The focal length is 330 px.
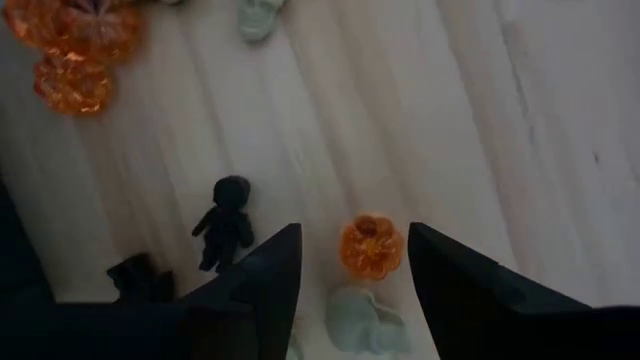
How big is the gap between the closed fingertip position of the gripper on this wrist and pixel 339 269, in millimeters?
24

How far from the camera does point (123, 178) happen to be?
125 mm

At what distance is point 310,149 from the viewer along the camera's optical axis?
4.94 inches

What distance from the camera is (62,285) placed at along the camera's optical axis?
126 mm

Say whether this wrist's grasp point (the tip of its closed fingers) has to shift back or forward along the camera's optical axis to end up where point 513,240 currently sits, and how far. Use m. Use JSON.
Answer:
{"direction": "forward", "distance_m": 0.018}

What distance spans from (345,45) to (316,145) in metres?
0.040

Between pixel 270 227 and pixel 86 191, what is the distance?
0.073 meters

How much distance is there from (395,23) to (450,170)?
0.060 metres

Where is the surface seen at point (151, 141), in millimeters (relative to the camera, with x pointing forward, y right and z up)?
(125, -66, 16)

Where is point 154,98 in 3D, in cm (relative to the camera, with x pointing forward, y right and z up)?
(12.4, -6.4, 3.2)

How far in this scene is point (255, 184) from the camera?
0.126 meters

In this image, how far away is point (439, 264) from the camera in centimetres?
8.2

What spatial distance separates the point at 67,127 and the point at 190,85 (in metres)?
0.051

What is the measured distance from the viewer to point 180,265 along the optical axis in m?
0.126

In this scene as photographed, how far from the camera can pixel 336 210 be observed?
126 mm

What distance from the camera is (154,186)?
125mm

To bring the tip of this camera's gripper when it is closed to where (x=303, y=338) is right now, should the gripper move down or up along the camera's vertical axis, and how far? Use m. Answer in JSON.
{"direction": "down", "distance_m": 0.043}

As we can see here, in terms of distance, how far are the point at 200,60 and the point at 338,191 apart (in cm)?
7.3

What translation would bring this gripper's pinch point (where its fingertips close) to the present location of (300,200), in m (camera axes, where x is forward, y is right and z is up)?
(0.017, -0.019, 0.011)

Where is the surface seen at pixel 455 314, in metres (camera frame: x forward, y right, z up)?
(0.075, 0.031, -0.031)

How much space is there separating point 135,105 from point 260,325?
103 millimetres

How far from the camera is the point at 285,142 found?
0.411 ft
